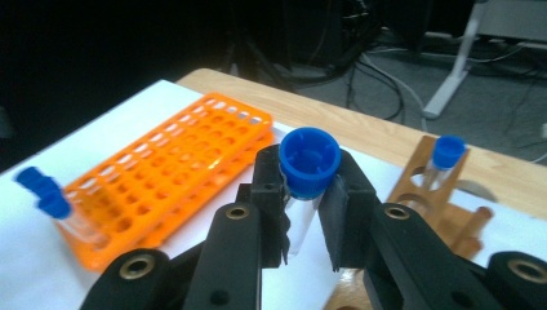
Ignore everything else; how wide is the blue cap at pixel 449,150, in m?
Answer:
About 0.016 meters.
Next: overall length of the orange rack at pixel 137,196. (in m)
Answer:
About 0.242 meters.
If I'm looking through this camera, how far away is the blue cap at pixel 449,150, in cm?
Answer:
About 16.8 centimeters.
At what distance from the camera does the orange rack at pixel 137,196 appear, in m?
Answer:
About 0.290 meters.
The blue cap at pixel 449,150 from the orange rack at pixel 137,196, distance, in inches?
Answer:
About 11.0 inches.
